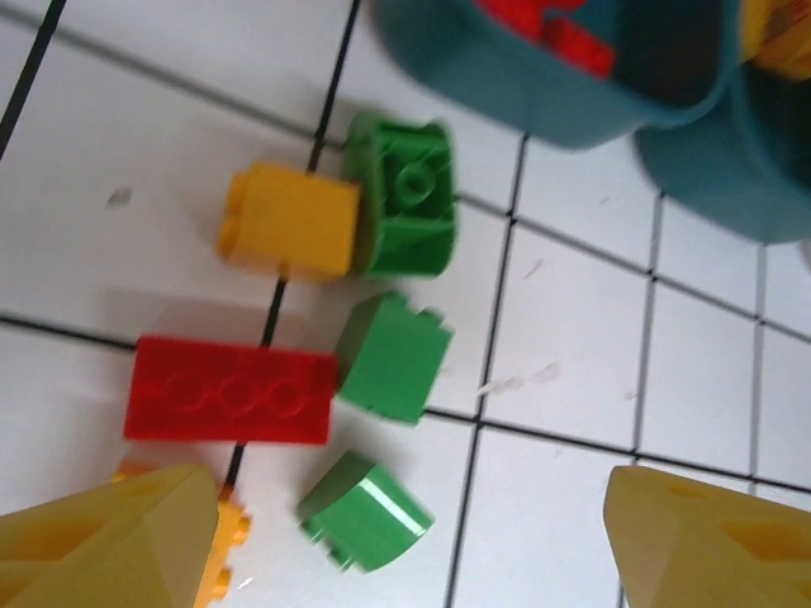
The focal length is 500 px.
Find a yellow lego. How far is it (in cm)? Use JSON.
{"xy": [292, 221], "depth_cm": 16.9}
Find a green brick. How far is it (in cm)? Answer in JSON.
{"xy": [356, 509], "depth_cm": 17.3}
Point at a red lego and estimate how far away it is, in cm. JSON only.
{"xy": [198, 392], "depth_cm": 15.9}
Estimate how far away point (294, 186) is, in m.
0.17
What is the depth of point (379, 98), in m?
0.22
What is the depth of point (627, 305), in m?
0.27
